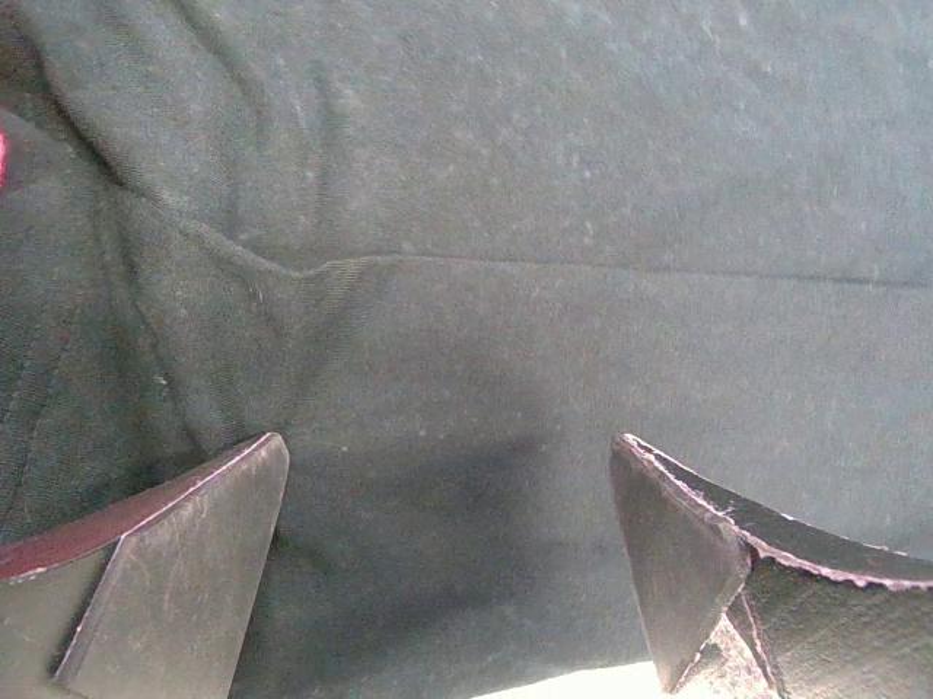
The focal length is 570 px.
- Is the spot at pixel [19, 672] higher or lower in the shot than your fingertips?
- lower
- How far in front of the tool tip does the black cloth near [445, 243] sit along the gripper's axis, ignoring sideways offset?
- ~5.4 cm
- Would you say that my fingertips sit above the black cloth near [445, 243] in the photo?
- no
